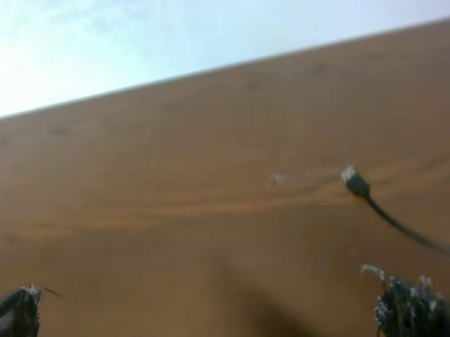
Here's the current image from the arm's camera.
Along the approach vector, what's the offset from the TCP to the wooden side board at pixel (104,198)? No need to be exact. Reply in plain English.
For the fingertips to be even with the wooden side board at pixel (104,198), the arm must advance 0.30 meters.
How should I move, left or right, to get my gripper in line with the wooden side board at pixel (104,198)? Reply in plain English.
Horizontally, the wooden side board at pixel (104,198) is offset from the gripper to the left.
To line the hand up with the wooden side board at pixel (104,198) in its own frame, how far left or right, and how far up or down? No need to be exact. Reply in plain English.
The sideways and vertical offset from the gripper's axis to the wooden side board at pixel (104,198) is 0.11 meters left and 0.11 meters down.
